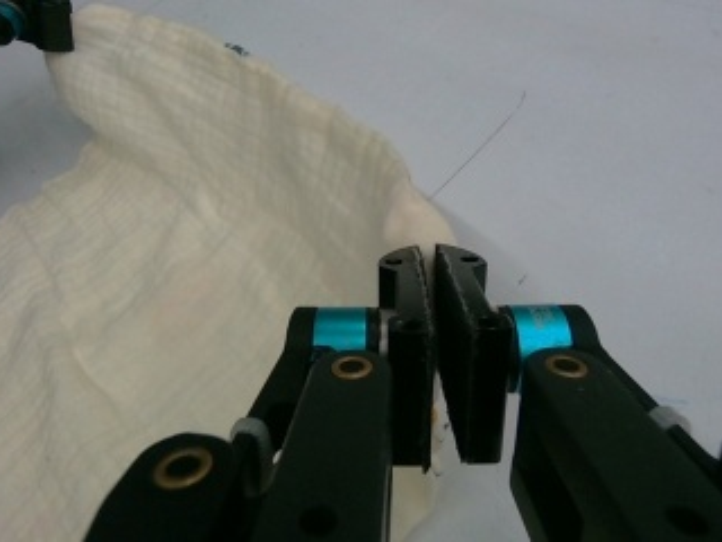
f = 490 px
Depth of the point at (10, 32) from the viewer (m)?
0.231 meters.
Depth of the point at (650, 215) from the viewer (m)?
0.172 meters.
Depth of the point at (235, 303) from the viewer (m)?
0.206 meters.
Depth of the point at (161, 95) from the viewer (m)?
0.242 meters.
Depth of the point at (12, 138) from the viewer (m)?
0.345 meters.
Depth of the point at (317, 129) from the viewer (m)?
0.187 meters.
